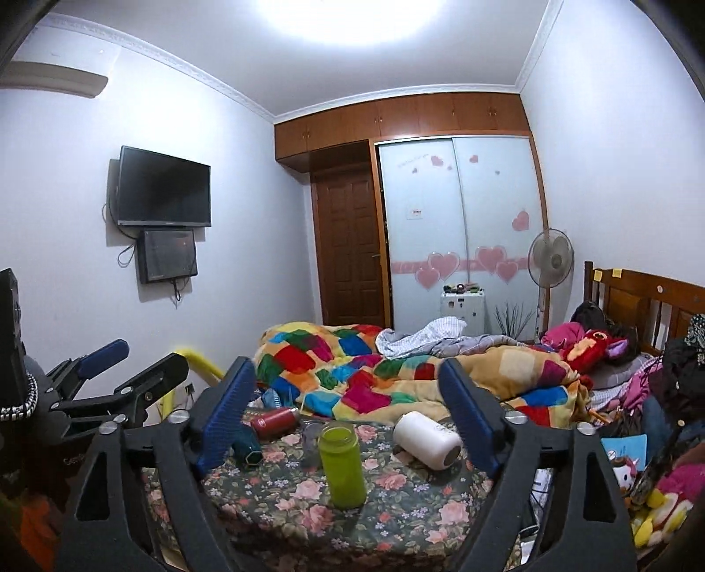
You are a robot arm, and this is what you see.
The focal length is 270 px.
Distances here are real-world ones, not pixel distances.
What's the spatial distance between the spot at pixel (x=424, y=168) and the spot at pixel (x=242, y=244)?
Answer: 1.72 metres
The spot at pixel (x=235, y=350): less than 3 metres from camera? True or false?
Answer: true
Which has the lower depth value, the spot at pixel (x=347, y=307) or the spot at pixel (x=403, y=144)?
Answer: the spot at pixel (x=403, y=144)
What's the distance to the spot at pixel (x=521, y=462) from the camera position?
Answer: 0.06 metres
How long would a straight line from the spot at pixel (x=403, y=144) to the spot at pixel (x=521, y=462) be?
Answer: 2.63 metres
Let me know the depth of the spot at pixel (x=284, y=75).
Answer: 1.71 metres
In this picture, how far from the camera is the spot at pixel (x=242, y=244)?
Answer: 2.10 metres
How far into the scene is the spot at pixel (x=424, y=168), counting from the camera?
Answer: 2.20 metres
